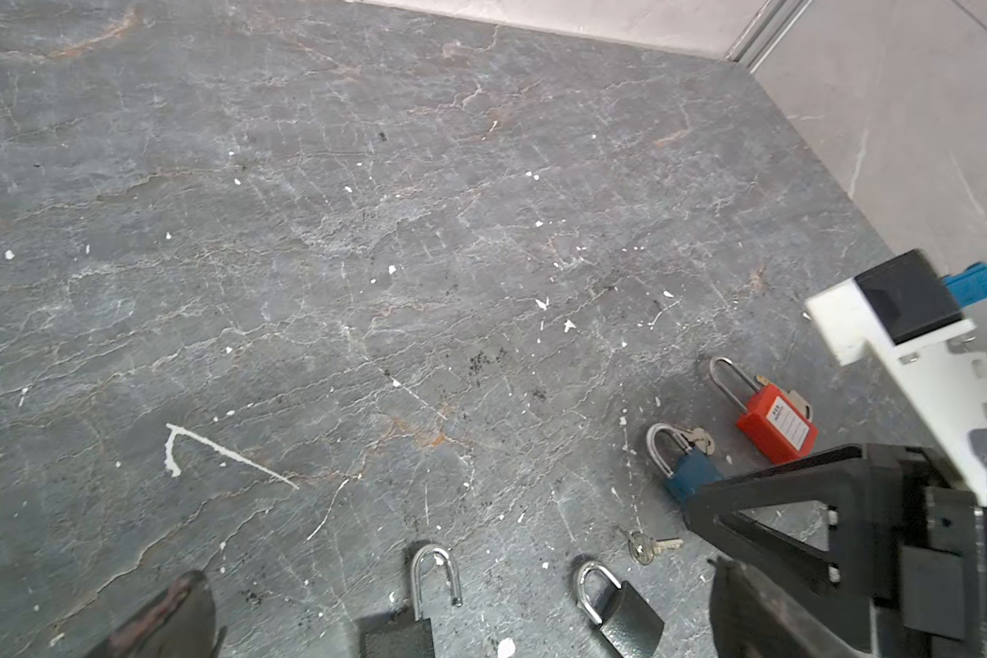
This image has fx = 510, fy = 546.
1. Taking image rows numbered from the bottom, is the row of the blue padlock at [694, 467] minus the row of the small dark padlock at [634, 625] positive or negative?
positive
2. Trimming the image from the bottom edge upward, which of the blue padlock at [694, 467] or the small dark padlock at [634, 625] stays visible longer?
the blue padlock
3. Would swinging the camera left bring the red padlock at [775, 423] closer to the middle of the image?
no
